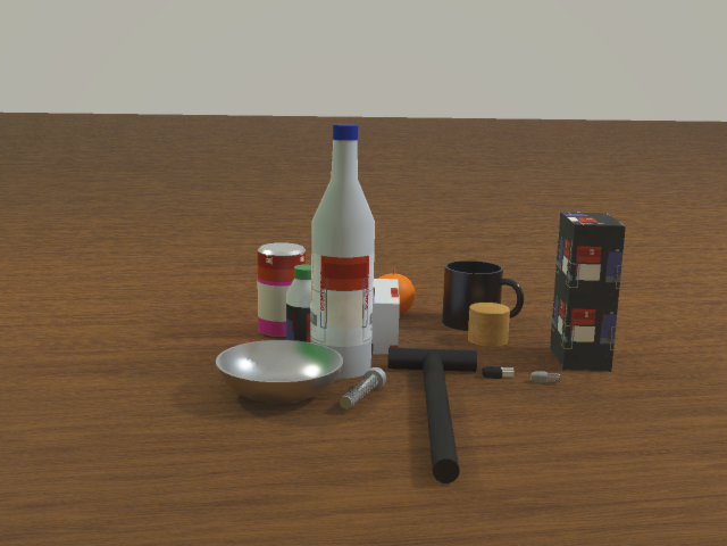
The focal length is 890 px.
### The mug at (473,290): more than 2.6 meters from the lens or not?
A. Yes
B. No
B

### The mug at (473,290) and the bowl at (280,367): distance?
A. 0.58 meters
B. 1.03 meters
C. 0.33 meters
C

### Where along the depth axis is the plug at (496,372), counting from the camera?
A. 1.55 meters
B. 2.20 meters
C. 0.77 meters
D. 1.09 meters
D

